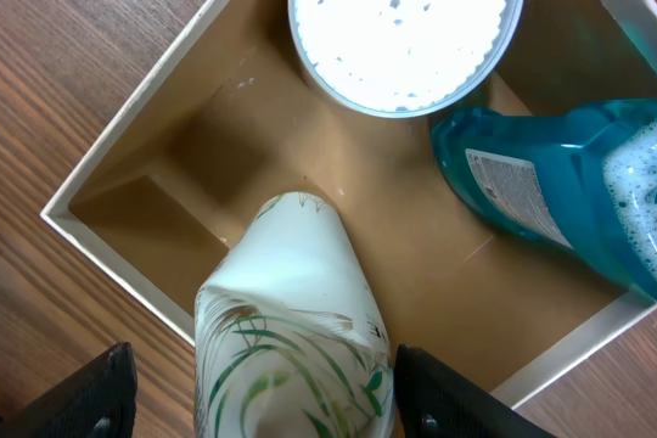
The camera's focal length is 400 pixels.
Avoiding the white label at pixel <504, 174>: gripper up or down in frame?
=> Down.
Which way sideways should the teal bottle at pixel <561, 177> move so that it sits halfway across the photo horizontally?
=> Left.
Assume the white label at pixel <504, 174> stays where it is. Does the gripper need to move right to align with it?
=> Yes.
